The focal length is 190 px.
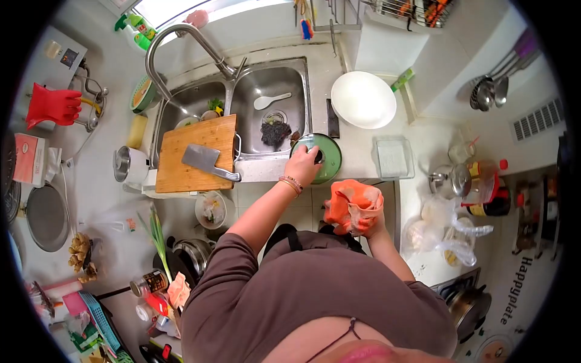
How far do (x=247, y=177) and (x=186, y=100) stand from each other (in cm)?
73.0

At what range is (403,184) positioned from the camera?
525 millimetres

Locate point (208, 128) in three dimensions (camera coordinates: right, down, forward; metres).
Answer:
(-0.304, -0.193, 0.665)

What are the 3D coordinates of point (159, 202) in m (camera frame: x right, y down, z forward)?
(-0.811, 0.161, 0.983)

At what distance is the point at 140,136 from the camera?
714 millimetres

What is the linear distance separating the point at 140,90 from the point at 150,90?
0.542 feet

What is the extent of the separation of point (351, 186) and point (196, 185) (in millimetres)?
517

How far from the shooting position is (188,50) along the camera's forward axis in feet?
2.28

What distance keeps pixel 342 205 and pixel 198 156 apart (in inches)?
20.75

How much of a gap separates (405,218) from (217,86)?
101.9cm

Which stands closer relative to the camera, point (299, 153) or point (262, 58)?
point (299, 153)

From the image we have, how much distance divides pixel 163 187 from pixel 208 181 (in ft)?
0.77

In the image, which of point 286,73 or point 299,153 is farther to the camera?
point 286,73

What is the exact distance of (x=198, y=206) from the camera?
1.23 metres

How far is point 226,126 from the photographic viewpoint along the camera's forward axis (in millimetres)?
655

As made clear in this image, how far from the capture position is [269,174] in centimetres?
60.3

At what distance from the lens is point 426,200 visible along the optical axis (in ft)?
1.50

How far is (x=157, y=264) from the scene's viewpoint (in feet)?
2.30

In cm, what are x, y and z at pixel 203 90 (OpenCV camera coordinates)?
(-45.7, -48.4, 87.5)

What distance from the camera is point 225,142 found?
0.64 meters
